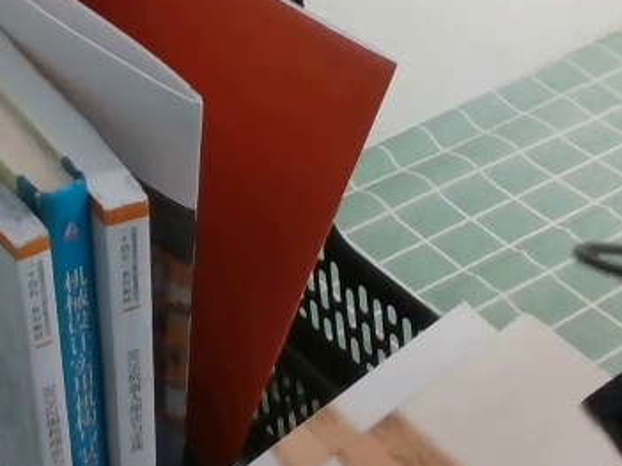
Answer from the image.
- Looking at this photo, what's the depth of the spot at pixel (85,43)?
A: 43 cm
B: 27 cm
C: 67 cm
D: 106 cm
- A
- Please give distance of the spot at pixel (257,15) from the spot at pixel (18,155).
A: 15 cm
B: 58 cm
C: 30 cm
D: 8 cm
- A
- please estimate depth for the spot at pixel (18,155)
A: 40 cm
B: 10 cm
C: 19 cm
- A
- i need the depth for the spot at pixel (257,15)
A: 8 cm
B: 15 cm
C: 28 cm
D: 50 cm
- D
